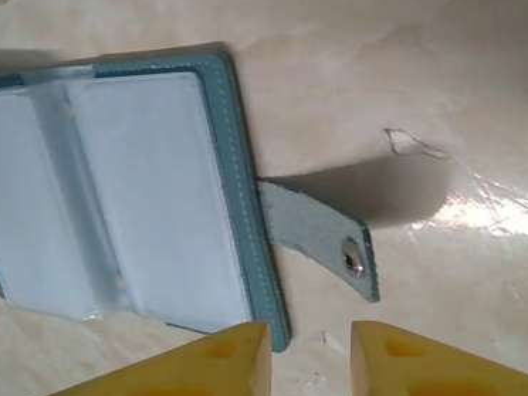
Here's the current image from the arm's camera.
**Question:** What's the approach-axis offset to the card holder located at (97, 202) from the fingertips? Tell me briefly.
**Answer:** Looks like 10.8 centimeters.

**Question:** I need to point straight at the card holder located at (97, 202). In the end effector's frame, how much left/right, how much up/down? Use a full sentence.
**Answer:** Move the gripper 7.9 centimeters to the left and 4.0 centimeters down.

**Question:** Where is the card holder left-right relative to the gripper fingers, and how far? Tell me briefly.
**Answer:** 7.9 centimeters to the left, roughly.

